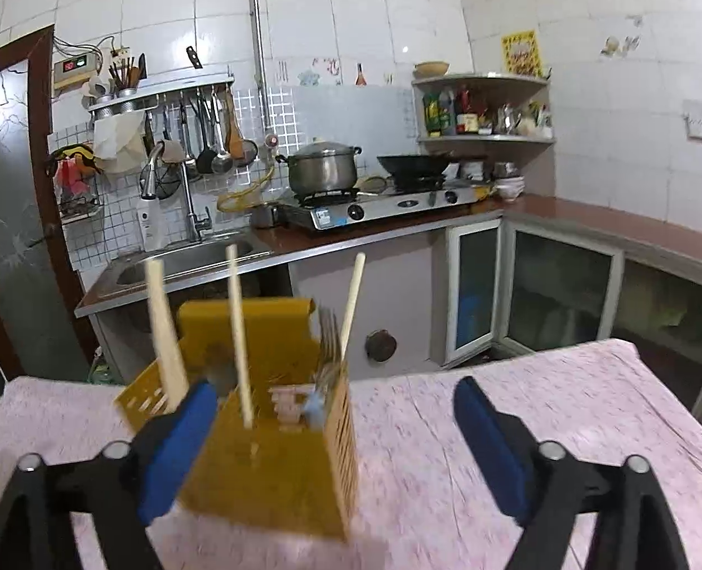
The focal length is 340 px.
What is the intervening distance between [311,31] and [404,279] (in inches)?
47.82

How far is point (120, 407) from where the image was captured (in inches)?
6.99

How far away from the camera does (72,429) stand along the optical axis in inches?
11.68

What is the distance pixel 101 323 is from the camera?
0.721 meters

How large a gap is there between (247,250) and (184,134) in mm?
562

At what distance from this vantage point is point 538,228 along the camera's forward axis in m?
1.148

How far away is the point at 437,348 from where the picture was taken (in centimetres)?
139.0

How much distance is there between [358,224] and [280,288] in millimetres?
326

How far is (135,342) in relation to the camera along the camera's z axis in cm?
91.9

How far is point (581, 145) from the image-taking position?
1328 millimetres

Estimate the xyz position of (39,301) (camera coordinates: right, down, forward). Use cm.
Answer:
(-137.0, 7.3, 103.6)

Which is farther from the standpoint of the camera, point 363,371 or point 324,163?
point 363,371

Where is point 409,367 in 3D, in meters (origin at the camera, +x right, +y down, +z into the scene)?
(0.244, 0.341, 1.375)

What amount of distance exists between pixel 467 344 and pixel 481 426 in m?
1.449

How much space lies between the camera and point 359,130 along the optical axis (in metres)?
1.529

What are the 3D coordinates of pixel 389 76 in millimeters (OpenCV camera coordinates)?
(211, -1064, 1512)

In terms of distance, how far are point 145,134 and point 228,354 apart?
1.235 metres

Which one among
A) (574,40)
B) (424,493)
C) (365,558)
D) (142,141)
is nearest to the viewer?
(365,558)

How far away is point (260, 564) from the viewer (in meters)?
0.181

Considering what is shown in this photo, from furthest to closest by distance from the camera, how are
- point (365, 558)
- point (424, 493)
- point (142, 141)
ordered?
1. point (142, 141)
2. point (424, 493)
3. point (365, 558)

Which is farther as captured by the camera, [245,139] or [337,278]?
[245,139]

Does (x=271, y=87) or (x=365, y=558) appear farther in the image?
(x=271, y=87)

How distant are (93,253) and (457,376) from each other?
4.633 ft
